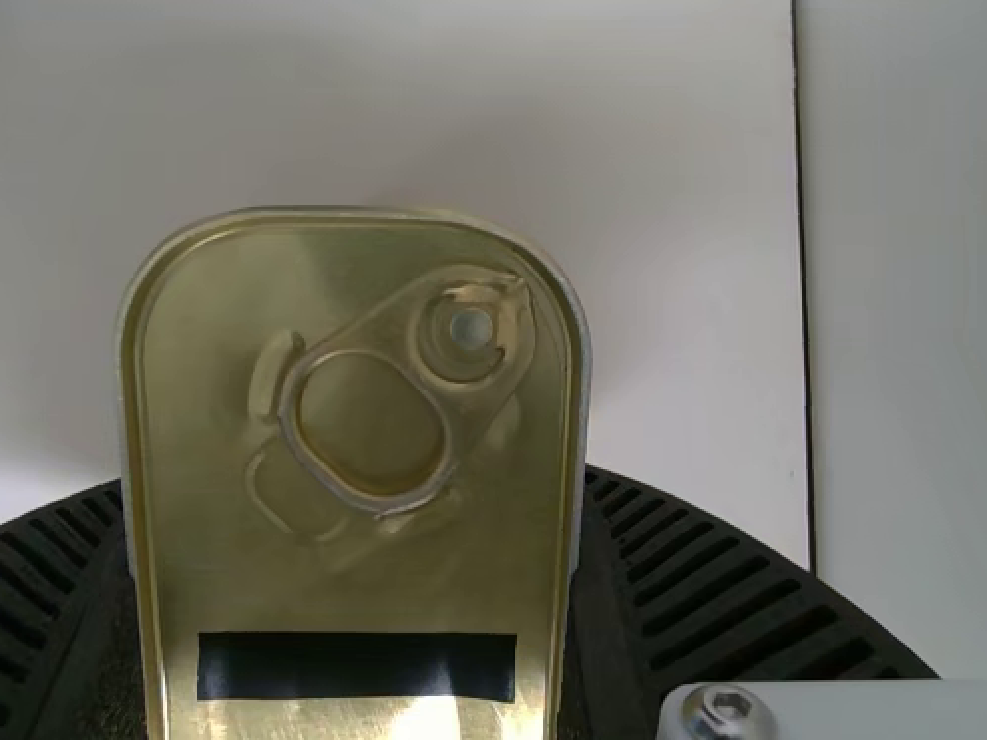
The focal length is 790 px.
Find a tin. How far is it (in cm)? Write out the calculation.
Pixel: (359, 557)
Edge pixels: (132, 561), (576, 561)
Apparent size = 576 − 132 = 444 px
Real size ≈ 5.0 cm
Depth = focal length × real size / apparent size = 790 × 5.0 / 444 = 8.9 cm
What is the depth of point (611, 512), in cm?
10.4
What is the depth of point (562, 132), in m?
0.151
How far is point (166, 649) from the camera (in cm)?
8.9
